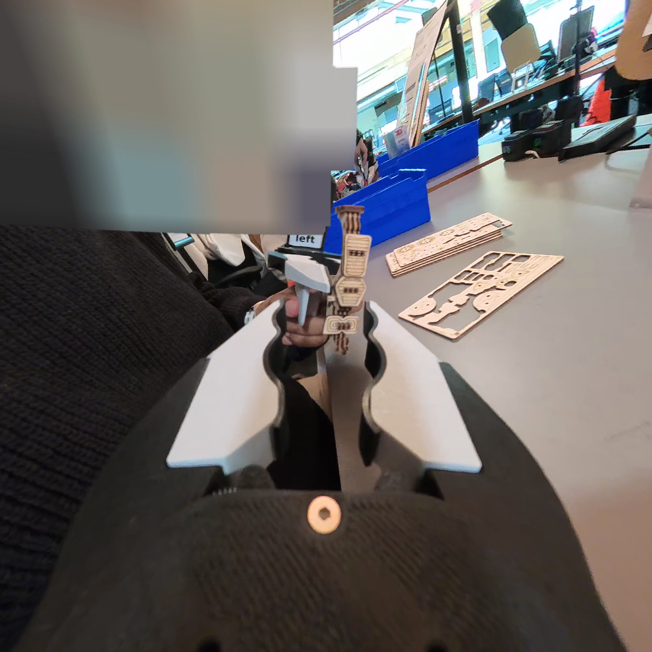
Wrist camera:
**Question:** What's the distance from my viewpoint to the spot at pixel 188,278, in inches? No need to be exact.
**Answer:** 11 in

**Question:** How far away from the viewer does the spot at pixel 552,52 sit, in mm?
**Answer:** 2804 mm

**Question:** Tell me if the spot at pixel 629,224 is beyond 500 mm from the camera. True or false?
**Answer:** false

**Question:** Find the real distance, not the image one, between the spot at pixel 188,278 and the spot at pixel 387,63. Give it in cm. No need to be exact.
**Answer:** 660 cm

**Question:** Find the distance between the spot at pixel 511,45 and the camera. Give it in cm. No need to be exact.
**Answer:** 202 cm

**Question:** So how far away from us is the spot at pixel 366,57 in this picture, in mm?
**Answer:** 4832 mm

